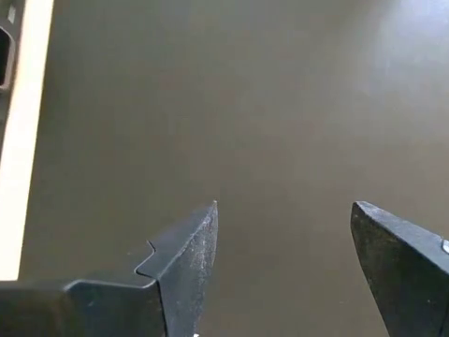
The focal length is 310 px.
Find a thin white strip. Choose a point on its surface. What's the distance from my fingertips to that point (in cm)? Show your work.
Where the fingertips would meet: at (294, 221), depth: about 10.9 cm
Thin white strip: at (9, 206), depth: about 22.2 cm
Ahead = object depth - fingertip depth = 22.2 - 10.9 = 11.3 cm
Right of the fingertips: about -19.8 cm
Down from the fingertips: about 0.8 cm
Distance = sqrt(ahead^2 + right^2 + down^2) = sqrt(11.3^2 + (-19.8)^2 + 0.8^2) = 22.8 cm
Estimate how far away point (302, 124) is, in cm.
26.5
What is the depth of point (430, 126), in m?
0.282
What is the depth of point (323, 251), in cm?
24.7
